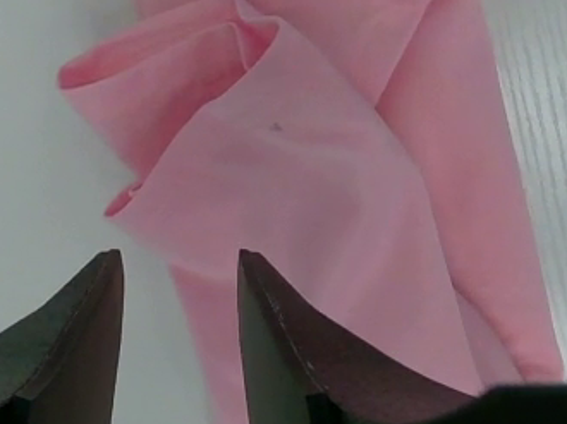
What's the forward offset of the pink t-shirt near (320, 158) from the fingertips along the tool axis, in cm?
I'd say 8.0 cm.

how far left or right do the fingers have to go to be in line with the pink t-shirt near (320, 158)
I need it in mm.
50 mm right, more or less.

